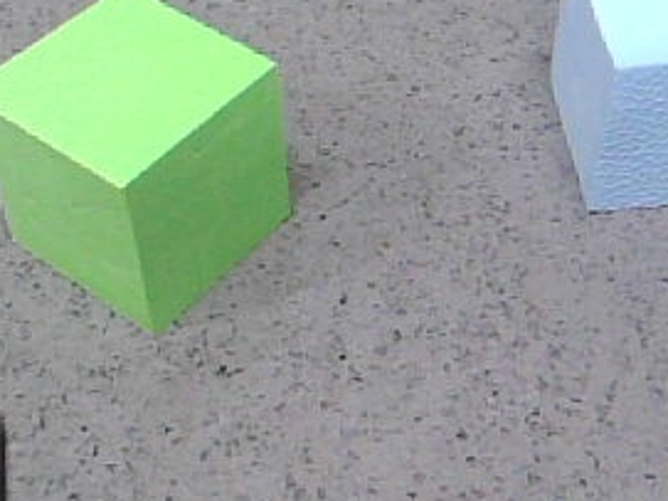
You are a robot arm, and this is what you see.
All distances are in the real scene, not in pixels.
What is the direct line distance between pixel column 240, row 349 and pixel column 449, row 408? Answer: 6.1 centimeters
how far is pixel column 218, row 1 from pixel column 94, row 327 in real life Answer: 15.1 centimeters
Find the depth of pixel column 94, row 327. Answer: 34.9 centimeters
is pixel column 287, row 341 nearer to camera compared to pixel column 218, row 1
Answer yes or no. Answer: yes
